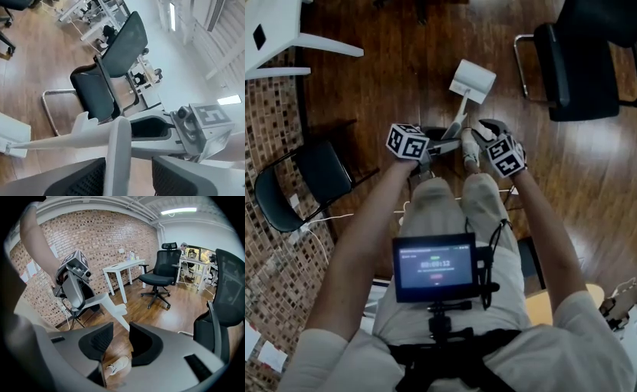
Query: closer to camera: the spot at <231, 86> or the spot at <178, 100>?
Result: the spot at <231, 86>
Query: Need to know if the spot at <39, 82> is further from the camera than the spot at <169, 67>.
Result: no
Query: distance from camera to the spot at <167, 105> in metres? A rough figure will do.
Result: 4.1 metres
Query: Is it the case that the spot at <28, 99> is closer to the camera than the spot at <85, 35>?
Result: yes
